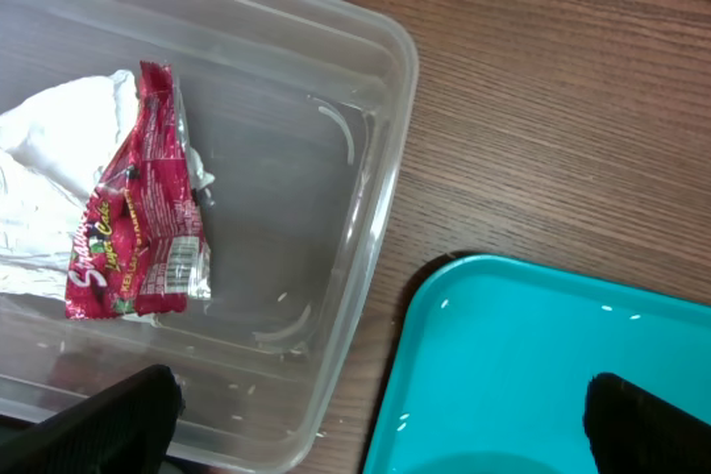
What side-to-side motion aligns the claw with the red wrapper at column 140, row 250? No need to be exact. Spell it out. left thirteen centimetres
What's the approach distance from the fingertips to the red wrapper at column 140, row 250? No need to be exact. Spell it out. thirteen centimetres
